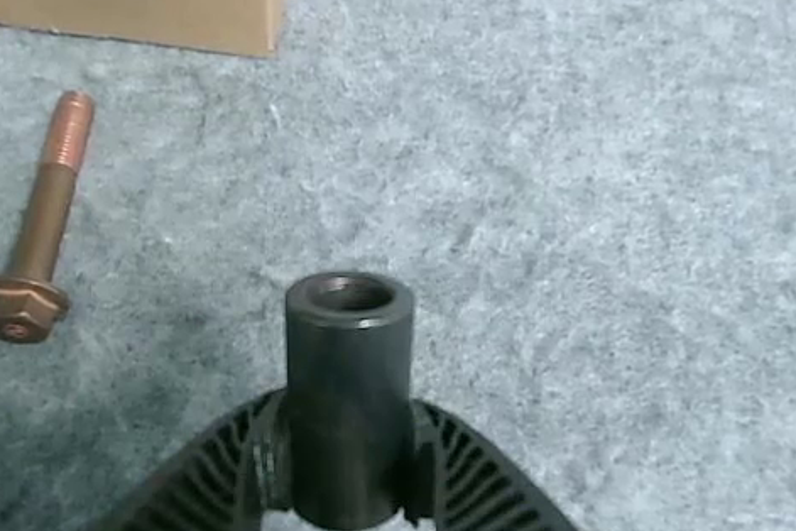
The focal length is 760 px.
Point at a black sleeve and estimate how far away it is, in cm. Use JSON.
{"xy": [348, 355], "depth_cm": 11.1}
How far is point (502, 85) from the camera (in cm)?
23.3
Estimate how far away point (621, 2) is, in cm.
25.5
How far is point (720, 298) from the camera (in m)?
0.201
